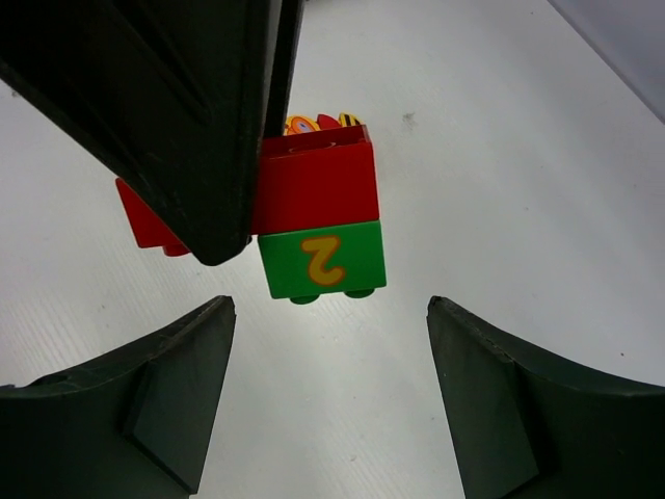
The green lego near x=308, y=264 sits 0.047 metres from the gripper's fingertips.
